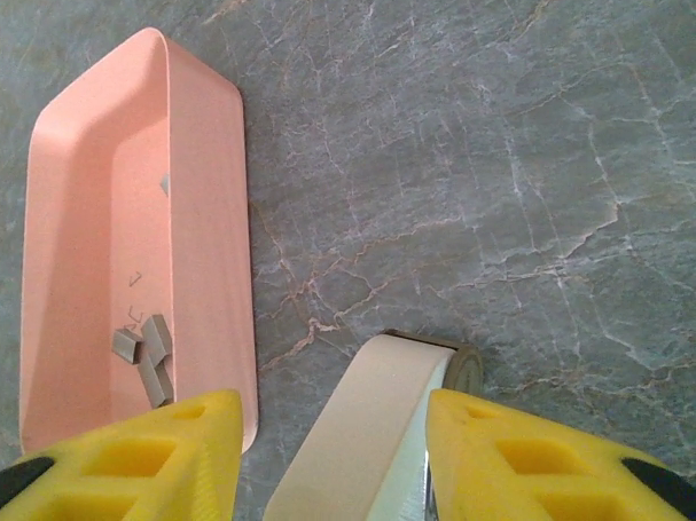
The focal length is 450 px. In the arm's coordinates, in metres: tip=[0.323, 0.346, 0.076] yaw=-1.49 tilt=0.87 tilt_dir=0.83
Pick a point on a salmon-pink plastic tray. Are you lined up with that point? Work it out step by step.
Salmon-pink plastic tray: at (137, 197)
Where the gripper would land if it went straight down: (379, 397)
Error right in the picture ≈ -0.178 m
Error up in the picture ≈ 0.082 m
Picture right, in the arm's axes = (cos(yaw), sin(yaw)) = (cos(-1.49), sin(-1.49)) = (0.081, -0.997)
Picture up, in the arm's axes = (-sin(yaw), cos(yaw)) = (0.997, 0.081)
Move = error right * picture right + error up * picture up = -0.178 * (0.081, -0.997) + 0.082 * (0.997, 0.081) = (0.067, 0.184) m
Target = tip + move = (0.323, 0.346) + (0.067, 0.184) = (0.390, 0.530) m
Length of the move = sqrt(0.067^2 + 0.184^2) = 0.196 m
Lined up (within 0.02 m)? 0.196 >= 0.02, so no
